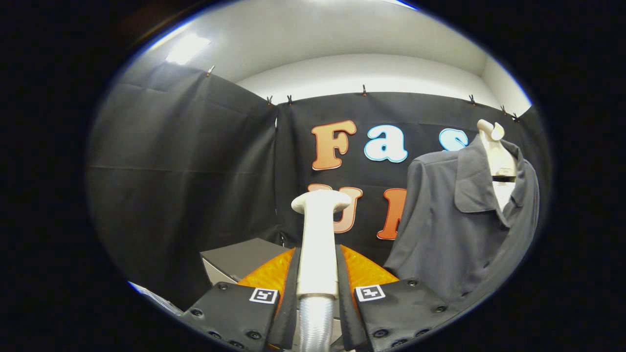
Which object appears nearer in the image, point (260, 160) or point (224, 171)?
point (224, 171)

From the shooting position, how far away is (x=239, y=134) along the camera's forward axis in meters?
0.871

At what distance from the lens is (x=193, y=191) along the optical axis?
1.959ft

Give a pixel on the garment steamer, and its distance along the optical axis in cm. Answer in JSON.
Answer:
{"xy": [319, 244], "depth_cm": 13.0}

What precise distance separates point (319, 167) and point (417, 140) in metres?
0.643

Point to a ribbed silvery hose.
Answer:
[314,325]

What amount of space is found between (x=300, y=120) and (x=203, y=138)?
2.394 ft

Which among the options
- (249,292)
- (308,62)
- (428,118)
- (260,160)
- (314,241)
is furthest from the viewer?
(308,62)

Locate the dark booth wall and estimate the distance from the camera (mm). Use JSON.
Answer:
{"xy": [186, 186], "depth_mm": 562}

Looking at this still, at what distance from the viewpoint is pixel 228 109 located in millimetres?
776

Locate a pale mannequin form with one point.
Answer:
(496, 151)

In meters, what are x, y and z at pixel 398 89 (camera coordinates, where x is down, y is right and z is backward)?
(-0.850, 0.648, -0.943)

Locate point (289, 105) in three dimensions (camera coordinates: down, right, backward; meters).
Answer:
(-0.751, -0.240, -1.213)

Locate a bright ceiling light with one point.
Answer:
(187, 48)

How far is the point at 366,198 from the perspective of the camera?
0.851 metres

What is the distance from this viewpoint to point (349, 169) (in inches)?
36.64

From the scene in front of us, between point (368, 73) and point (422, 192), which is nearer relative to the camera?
point (422, 192)

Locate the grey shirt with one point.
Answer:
(459, 225)

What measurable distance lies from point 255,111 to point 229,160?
18.74 inches

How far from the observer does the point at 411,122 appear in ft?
2.605

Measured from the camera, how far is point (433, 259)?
0.180 meters

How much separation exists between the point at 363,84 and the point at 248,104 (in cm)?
89.8

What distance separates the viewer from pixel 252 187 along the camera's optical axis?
3.113 feet
